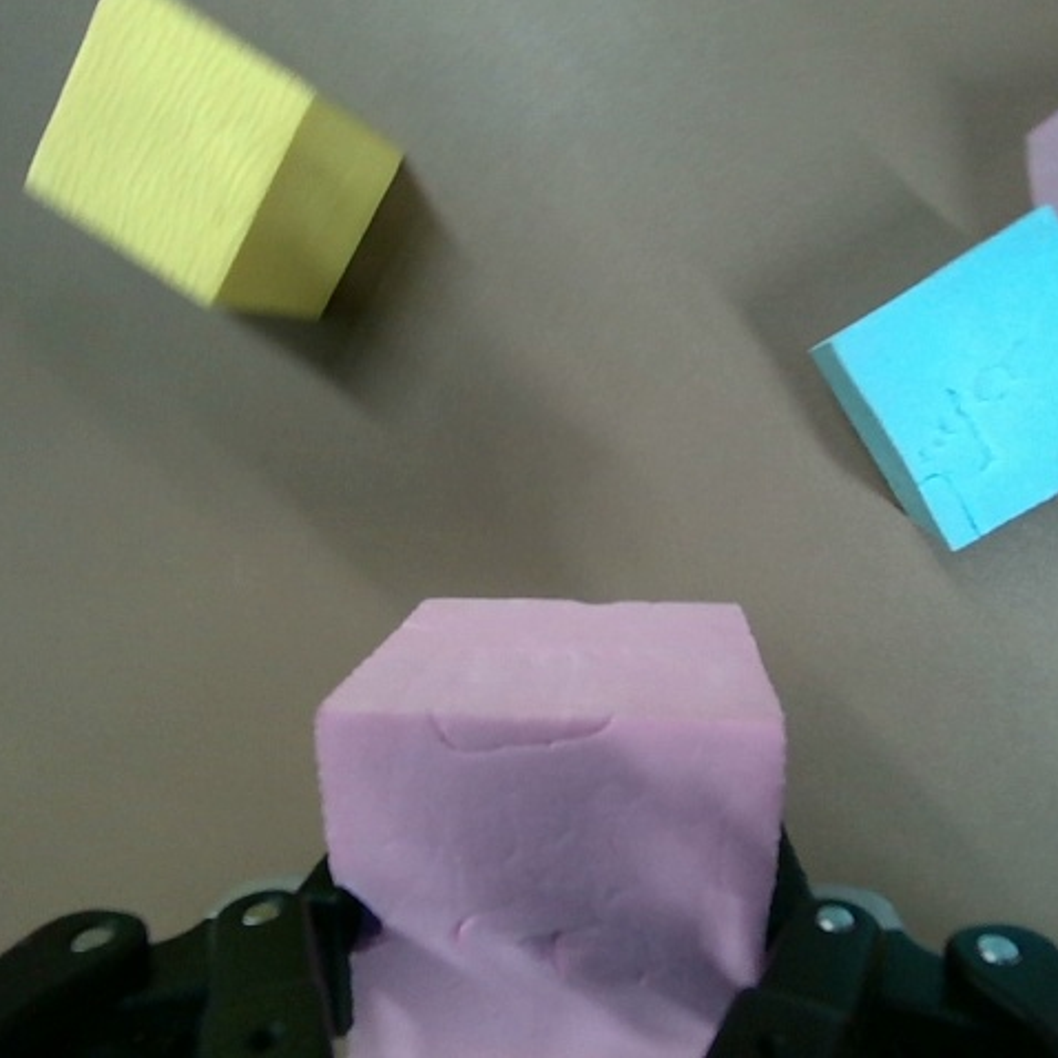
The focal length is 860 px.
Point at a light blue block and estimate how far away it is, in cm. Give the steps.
Location: (997, 384)
Endpoints: (930, 279), (1057, 491)
Apparent span = sqrt((1057 - 930)^2 + (491 - 279)^2) = 247 px
True span ≈ 6.0 cm
Distance from the camera = focal length * true span / apparent span = 860 * 6.0 / 247 = 20.9 cm
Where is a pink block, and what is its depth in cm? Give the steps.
Location: (554, 771)
Endpoints: (326, 828), (778, 828)
Apparent span = 778 - 326 = 452 px
True span ≈ 6.2 cm
Distance from the camera = focal length * true span / apparent span = 860 * 6.2 / 452 = 11.8 cm
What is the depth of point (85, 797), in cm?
32.6
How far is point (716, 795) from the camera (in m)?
0.11
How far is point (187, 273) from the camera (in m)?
0.22
